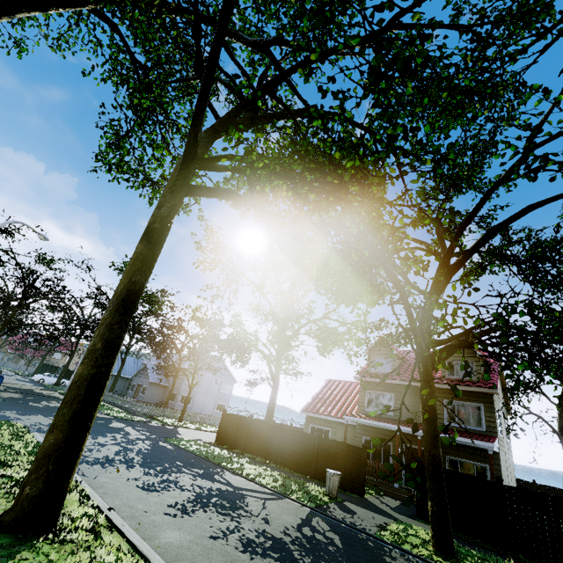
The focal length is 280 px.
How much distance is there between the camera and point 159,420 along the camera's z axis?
2775cm

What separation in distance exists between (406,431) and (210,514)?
12562mm

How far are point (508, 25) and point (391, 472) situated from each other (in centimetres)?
2064

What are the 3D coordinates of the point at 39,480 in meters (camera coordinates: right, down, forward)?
(-4.40, 3.61, 5.11)

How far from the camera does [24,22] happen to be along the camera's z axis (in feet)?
50.8

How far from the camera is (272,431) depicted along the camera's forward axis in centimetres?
1812

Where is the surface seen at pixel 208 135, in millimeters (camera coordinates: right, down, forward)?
(-2365, -4744, 9172)

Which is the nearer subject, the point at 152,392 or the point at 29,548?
the point at 29,548

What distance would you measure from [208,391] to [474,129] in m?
46.2

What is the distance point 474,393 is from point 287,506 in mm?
13003

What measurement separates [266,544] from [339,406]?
16.9m

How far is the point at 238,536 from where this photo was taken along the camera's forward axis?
6.75 m

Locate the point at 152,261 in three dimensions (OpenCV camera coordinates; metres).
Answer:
(-3.43, -0.53, 7.49)

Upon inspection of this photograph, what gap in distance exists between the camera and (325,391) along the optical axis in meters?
25.0

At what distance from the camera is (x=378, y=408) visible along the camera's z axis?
19453mm

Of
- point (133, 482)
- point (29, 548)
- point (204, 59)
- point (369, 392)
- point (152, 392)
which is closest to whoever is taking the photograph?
point (29, 548)

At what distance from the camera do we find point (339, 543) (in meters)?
7.71

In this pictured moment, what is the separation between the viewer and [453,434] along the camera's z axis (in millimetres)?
15023

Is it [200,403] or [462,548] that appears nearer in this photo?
[462,548]

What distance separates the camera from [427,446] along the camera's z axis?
9820 mm

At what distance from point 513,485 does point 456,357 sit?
344 inches

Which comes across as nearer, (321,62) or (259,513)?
(321,62)

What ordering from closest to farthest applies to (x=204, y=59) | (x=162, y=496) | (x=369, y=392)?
(x=162, y=496)
(x=204, y=59)
(x=369, y=392)
